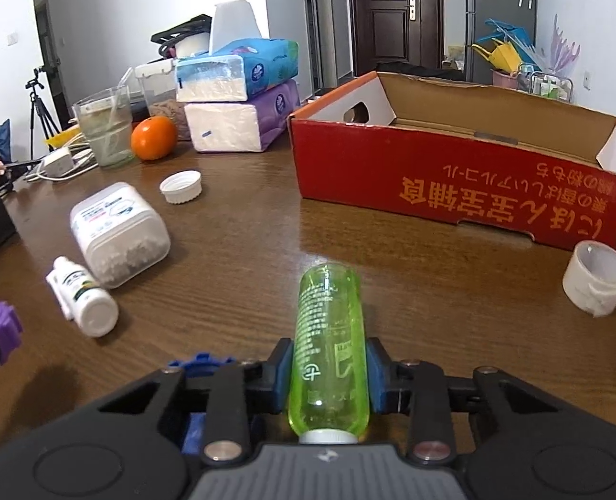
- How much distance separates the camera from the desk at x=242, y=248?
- roughly 25.2 cm
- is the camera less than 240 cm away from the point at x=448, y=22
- nope
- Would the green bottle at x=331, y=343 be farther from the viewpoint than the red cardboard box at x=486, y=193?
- nope
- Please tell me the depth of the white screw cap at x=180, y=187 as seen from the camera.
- roughly 31.2 cm
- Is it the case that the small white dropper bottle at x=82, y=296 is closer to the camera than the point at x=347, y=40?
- yep
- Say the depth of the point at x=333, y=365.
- roughly 11.9 cm
